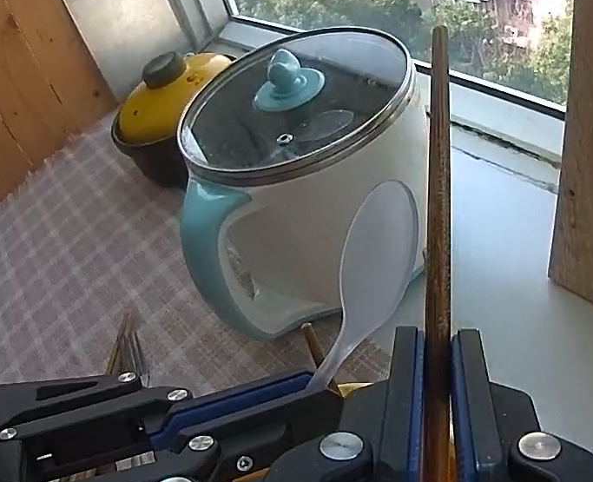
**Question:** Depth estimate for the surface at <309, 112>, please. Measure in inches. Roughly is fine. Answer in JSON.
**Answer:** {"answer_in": 13}

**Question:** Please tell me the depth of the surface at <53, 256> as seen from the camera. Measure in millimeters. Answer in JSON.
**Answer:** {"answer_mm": 589}

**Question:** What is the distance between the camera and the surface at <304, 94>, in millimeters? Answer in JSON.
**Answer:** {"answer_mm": 339}

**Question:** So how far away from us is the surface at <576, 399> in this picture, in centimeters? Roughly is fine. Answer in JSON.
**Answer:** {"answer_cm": 29}

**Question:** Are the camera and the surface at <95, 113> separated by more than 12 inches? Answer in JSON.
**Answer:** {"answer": true}

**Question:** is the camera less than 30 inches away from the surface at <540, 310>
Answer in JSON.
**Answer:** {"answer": true}

